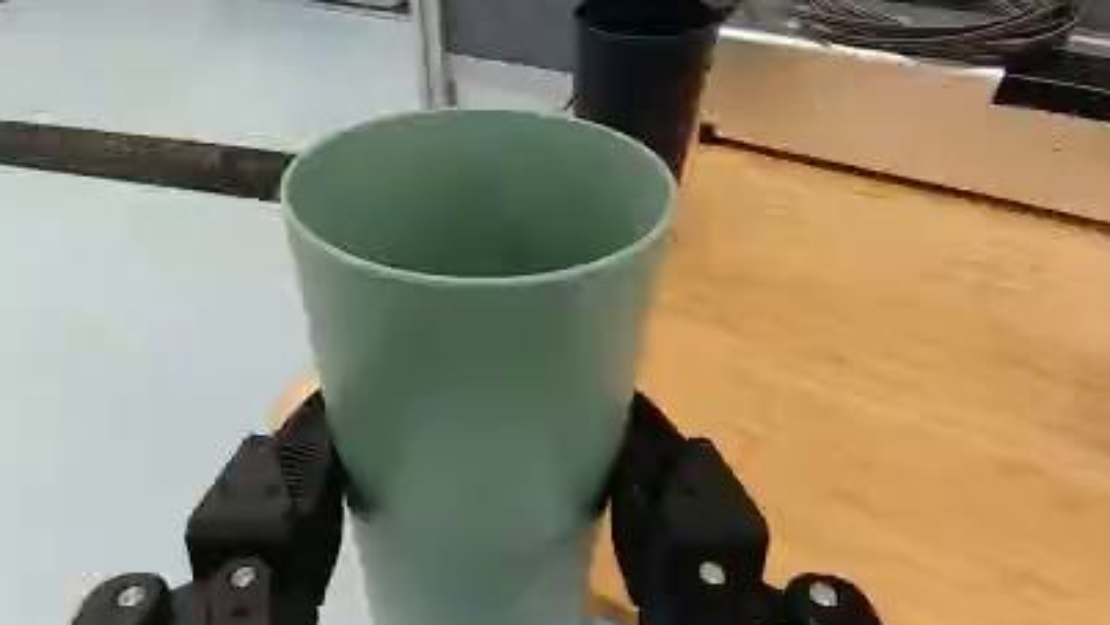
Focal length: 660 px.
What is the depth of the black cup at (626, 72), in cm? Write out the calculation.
True size ≈ 7.9 cm
Endpoints: (576, 61), (702, 90)
Size in the image = sqrt((702 - 576)^2 + (90 - 61)^2) = 129 px
Depth = focal length * true size / size in the image = 660 * 7.9 / 129 = 40.4 cm
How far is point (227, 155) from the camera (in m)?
2.06
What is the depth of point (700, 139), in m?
0.61
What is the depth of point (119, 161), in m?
2.07
